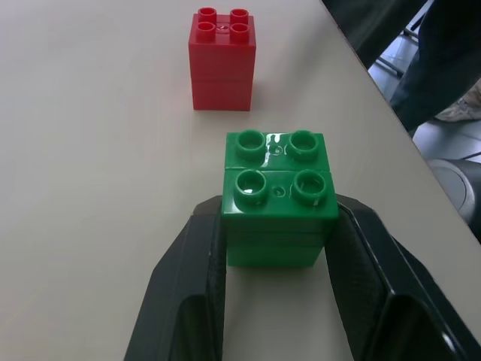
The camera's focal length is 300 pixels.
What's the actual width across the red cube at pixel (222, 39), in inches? 1.3 inches
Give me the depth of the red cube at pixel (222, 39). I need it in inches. 5.8 inches
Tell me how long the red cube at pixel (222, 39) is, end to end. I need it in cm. 5.0 centimeters
